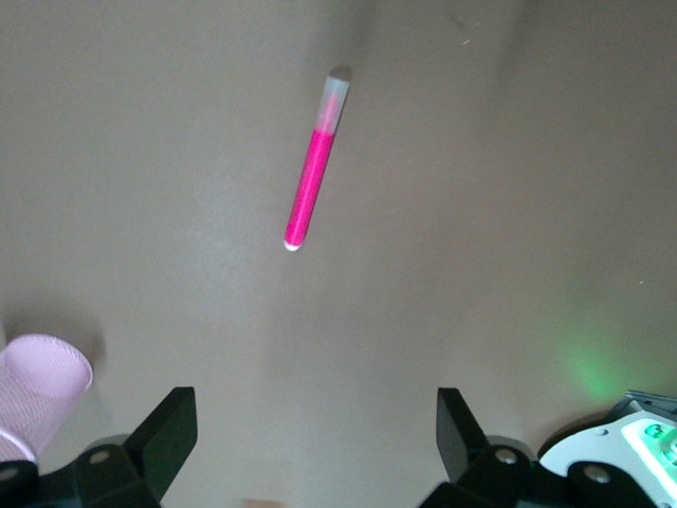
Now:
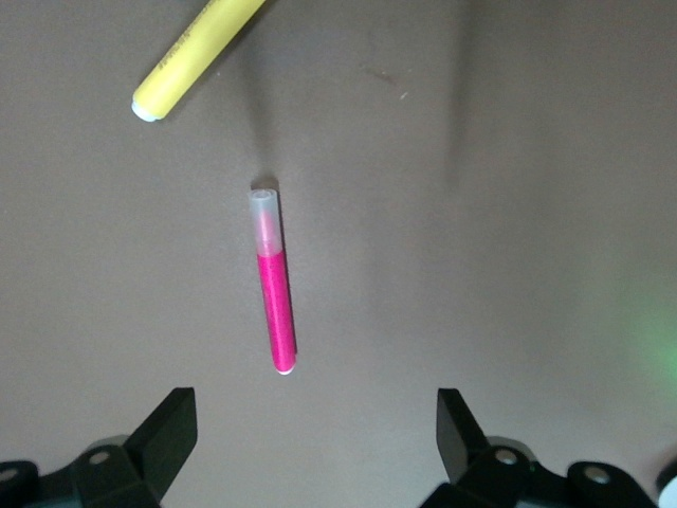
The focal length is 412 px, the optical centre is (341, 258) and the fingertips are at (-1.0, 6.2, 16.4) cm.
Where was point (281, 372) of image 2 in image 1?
[289, 246]
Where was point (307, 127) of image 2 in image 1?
[390, 43]
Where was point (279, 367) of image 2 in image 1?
[290, 241]
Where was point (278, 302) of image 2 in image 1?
[315, 177]
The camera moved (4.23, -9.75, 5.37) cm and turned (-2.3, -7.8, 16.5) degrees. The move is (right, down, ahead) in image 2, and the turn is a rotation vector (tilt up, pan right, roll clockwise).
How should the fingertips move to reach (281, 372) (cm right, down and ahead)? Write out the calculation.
Same point in image 1: (289, 246)
Lens distortion: small
With the camera's turn undone = (289, 246) rotated by (2.3, 7.8, -16.5) degrees = (341, 237)
Disparity in y = 237 - 372 = -135 px
Pixels from centre = 237 - 258 = -21 px
Depth = (focal length * move down - pixels from centre * move ahead) / disparity = (412 * (-9.75) - (-21) * 5.37) / (-135) = (-4017 - (-112.77)) / (-135) = -3904.23 / (-135) = 28.9 cm
Right of the camera = (x - centre x) * depth / focal length = (281 - 341) * 28.9 / 412 = -4.2 cm
Down from the camera = (y - centre y) * depth / focal length = (372 - 258) * 28.9 / 412 = 8.0 cm
From the fingertips = (right, down, depth) - fingertips = (-4.2, 8.0, 28.9) - (-1.0, 6.2, 16.4) = (-3.2, 1.8, 12.5) cm
If I closed now, would that point be between the fingertips? no
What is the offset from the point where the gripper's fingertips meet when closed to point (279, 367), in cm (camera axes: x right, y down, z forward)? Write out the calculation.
Same point in image 1: (290, 241)
Lens distortion: small
With the camera's turn undone = (290, 241) rotated by (2.3, 7.8, -16.5) degrees = (340, 232)
Disparity in y = 232 - 367 = -135 px
Pixels from centre = 232 - 258 = -26 px
Depth = (focal length * move down - pixels from centre * move ahead) / disparity = (412 * (-9.75) - (-26) * 5.37) / (-135) = (-4017 - (-139.62)) / (-135) = -3877.38 / (-135) = 28.7 cm
Right of the camera = (x - centre x) * depth / focal length = (279 - 341) * 28.7 / 412 = -4.3 cm
Down from the camera = (y - centre y) * depth / focal length = (367 - 258) * 28.7 / 412 = 7.6 cm
From the fingertips = (right, down, depth) - fingertips = (-4.3, 7.6, 28.7) - (-1.0, 6.2, 16.4) = (-3.3, 1.4, 12.3) cm
If I closed now, would that point be between the fingertips? no
